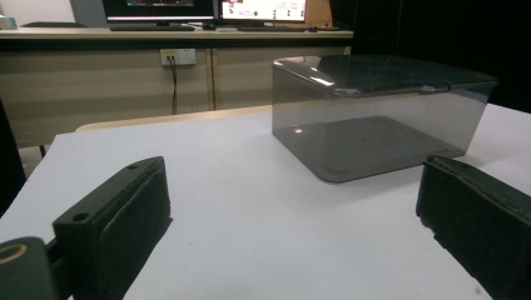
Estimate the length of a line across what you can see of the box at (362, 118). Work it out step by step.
Actual span ≈ 25.3 cm
Edges: (273, 118), (480, 118)
Apparent span = 480 - 273 = 207 px
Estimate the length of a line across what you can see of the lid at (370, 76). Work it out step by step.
Actual span ≈ 22.6 cm
Edges: (294, 76), (489, 76)
Apparent span = 489 - 294 = 195 px
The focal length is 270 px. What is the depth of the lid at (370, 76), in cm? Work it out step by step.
Distance = focal length × actual span / apparent span = 270 × 22.6 / 195 = 31.3 cm
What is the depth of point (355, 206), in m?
0.26
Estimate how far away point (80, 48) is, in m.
1.21
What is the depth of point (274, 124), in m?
0.39
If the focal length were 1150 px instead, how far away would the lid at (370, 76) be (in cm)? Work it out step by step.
Distance = focal length × actual span / apparent span = 1150 × 22.6 / 195 = 133.3 cm
